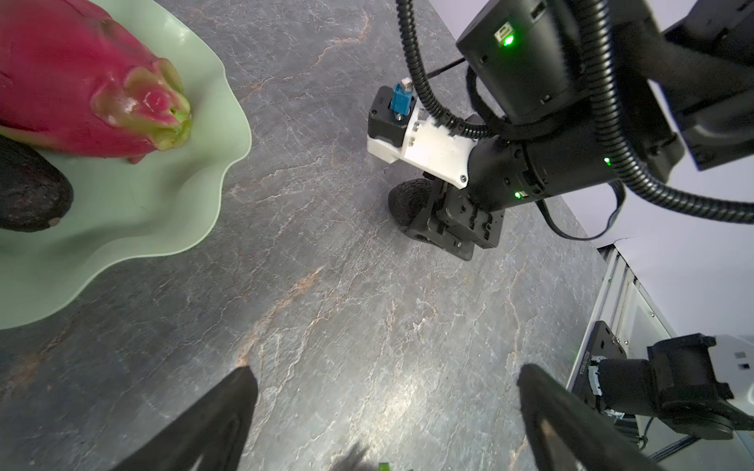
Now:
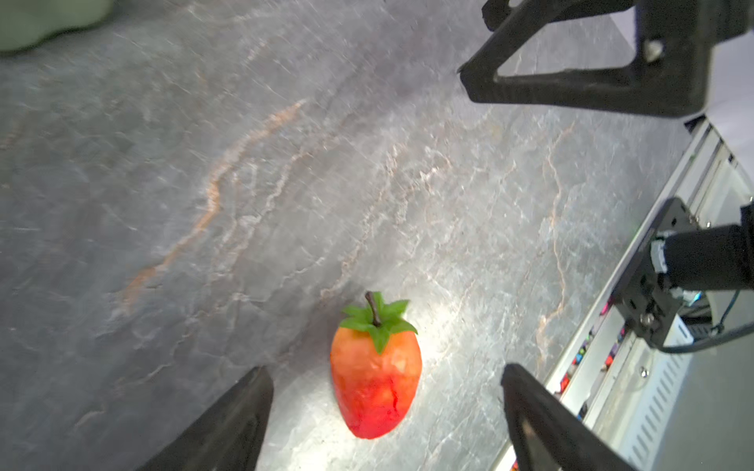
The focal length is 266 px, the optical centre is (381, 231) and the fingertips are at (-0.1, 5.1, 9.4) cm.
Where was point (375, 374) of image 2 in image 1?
out of view
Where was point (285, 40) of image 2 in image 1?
[308, 213]
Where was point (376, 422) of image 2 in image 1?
out of view
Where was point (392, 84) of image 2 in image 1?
[391, 244]
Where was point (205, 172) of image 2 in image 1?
[236, 347]
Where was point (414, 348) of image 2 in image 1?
out of view
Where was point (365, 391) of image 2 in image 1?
out of view
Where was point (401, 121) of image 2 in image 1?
[397, 277]
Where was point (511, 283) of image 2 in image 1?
[486, 421]
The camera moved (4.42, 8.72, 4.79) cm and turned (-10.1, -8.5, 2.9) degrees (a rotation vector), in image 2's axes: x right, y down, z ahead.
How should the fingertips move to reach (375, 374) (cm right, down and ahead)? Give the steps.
Same point in image 1: out of view, so can't triangulate
Depth by eye ≈ 13.9 cm
Right of the camera ≈ -0.3 cm
Down from the camera ≈ 7.0 cm
Offset = (right, down, depth) - fingertips = (-0.3, 7.0, 13.9) - (-0.1, 5.1, 9.4) = (-0.2, 1.9, 4.5) cm
Between the fingers? no
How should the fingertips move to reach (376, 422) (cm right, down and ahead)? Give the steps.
Same point in image 1: out of view, so can't triangulate
Depth by eye ≈ 15.1 cm
Right of the camera ≈ -0.3 cm
Down from the camera ≈ 10.2 cm
Offset = (right, down, depth) - fingertips = (-0.3, 10.2, 15.1) - (-0.1, 5.1, 9.4) = (-0.2, 5.1, 5.7) cm
Between the fingers? no
